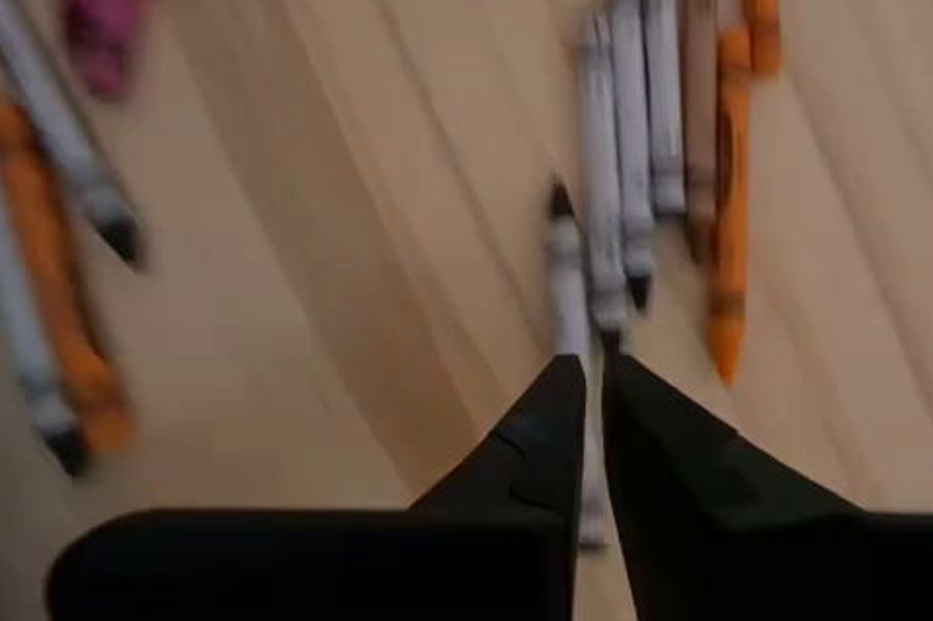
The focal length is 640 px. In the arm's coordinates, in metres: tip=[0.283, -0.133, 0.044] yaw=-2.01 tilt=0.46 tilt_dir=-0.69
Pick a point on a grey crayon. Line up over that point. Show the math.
Grey crayon: pixel (567, 280)
Going straight down, the gripper lands at: (547, 364)
Gap right in the image: about 0.005 m
Gap up in the image: about 0.021 m
Image right, in the arm's axes = (cos(yaw), sin(yaw)) = (cos(-2.01), sin(-2.01)) = (-0.425, -0.905)
Image up, in the arm's axes = (-sin(yaw), cos(yaw)) = (0.905, -0.425)
Move = gap right * image right + gap up * image up = 0.005 * (-0.425, -0.905) + 0.021 * (0.905, -0.425) = (0.017, -0.013) m
New position = tip + move = (0.283, -0.133) + (0.017, -0.013) = (0.300, -0.146) m
Length of the move = sqrt(0.017^2 + (-0.013)^2) = 0.021 m
Lined up before moving (within 0.02 m)? 0.021 >= 0.02, so no
